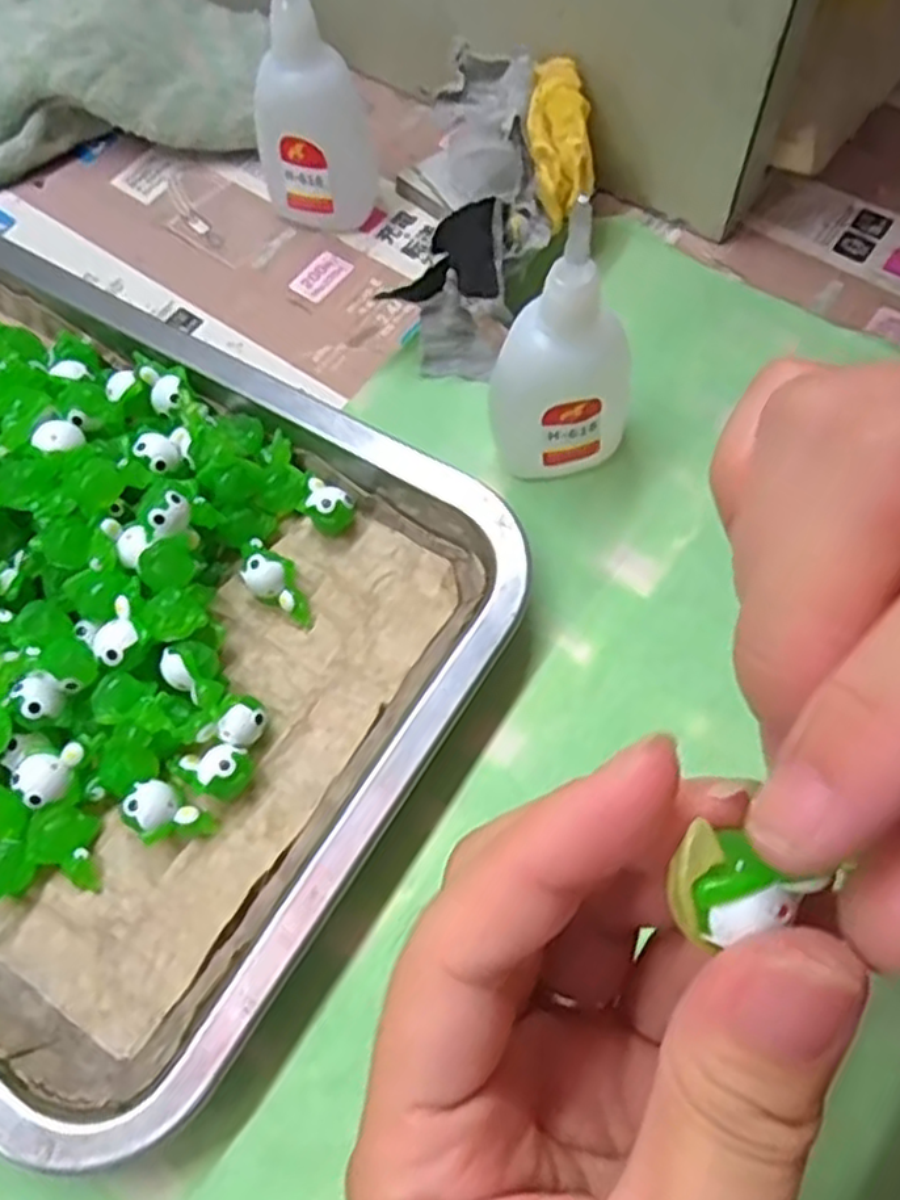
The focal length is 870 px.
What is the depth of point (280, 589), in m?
0.26
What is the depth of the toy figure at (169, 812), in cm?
24.1
